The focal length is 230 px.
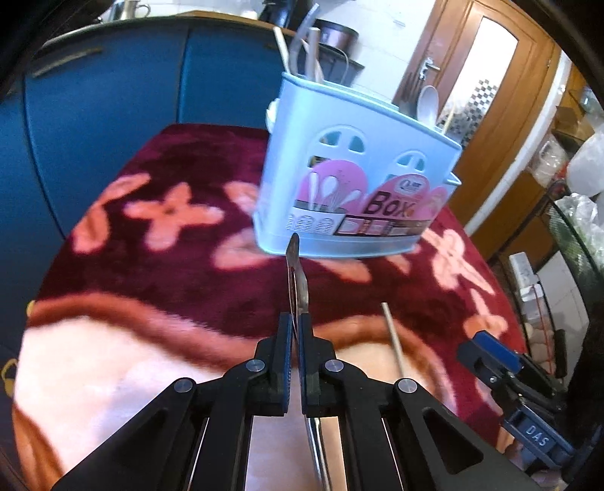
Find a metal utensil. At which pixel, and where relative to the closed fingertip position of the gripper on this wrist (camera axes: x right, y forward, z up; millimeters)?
(296, 279), offset (0, 8, 22)

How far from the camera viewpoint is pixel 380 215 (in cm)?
18.6

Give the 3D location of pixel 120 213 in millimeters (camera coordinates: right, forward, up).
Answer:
(-173, 177, 44)

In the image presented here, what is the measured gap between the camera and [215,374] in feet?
0.385

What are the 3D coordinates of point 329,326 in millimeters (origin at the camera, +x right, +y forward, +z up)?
(23, 159, -48)

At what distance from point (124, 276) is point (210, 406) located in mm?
130

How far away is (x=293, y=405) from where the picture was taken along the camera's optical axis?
11.7cm

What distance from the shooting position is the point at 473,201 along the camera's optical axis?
1.201 m

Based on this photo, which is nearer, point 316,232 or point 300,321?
point 300,321

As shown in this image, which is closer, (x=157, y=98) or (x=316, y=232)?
(x=316, y=232)

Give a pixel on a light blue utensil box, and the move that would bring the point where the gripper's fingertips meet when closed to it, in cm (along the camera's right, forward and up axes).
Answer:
(355, 181), offset (4.0, 2.2, 8.8)

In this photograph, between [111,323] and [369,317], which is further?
[369,317]

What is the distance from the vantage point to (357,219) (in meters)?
0.184

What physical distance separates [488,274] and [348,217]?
296 mm

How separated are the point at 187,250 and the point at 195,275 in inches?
1.12

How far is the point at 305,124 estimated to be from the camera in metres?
0.120

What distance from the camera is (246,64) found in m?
0.507

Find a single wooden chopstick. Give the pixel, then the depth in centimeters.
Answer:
(394, 339), 16.2 centimeters

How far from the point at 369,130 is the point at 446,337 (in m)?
0.188

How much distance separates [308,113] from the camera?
4.49 inches
